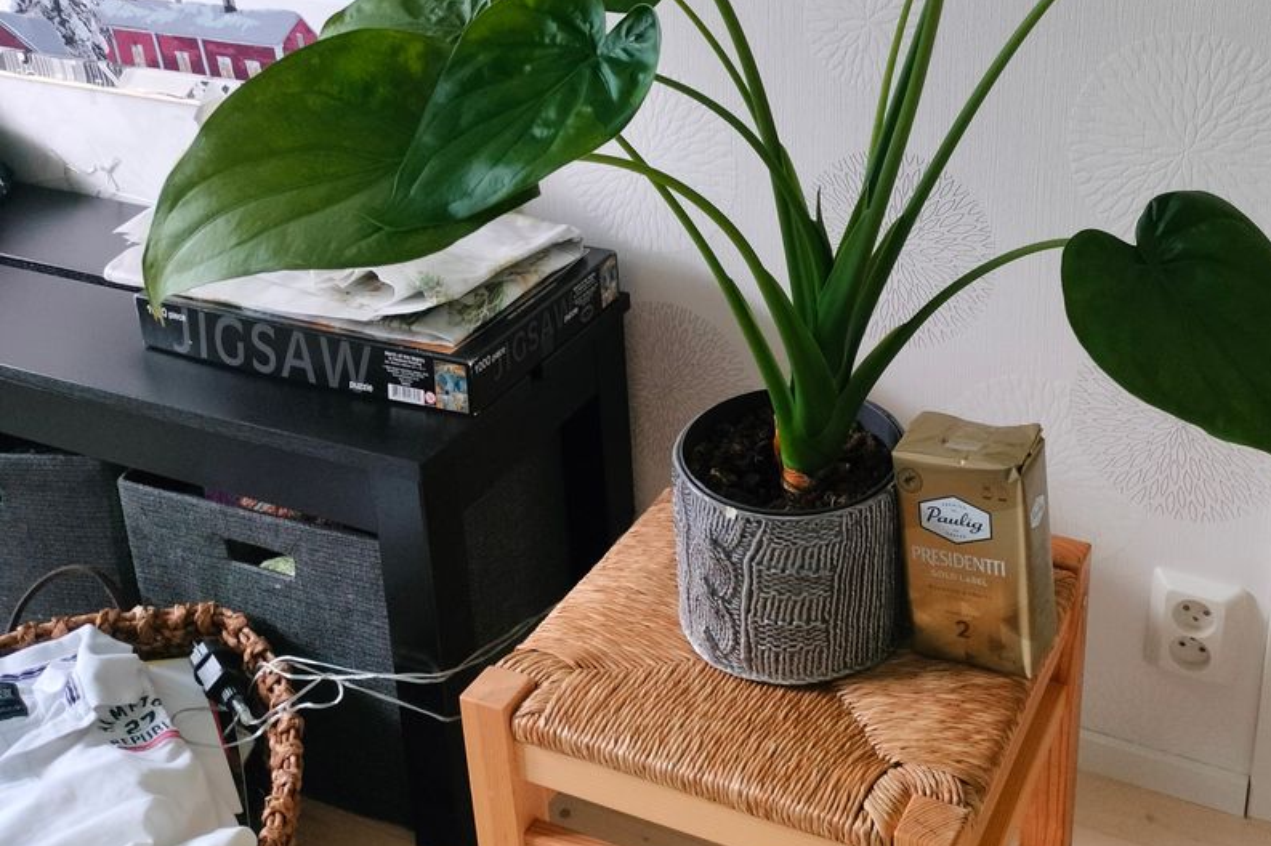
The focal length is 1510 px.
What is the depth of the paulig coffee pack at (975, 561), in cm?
109.7
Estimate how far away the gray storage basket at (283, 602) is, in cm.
145.9
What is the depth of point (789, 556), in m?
1.099
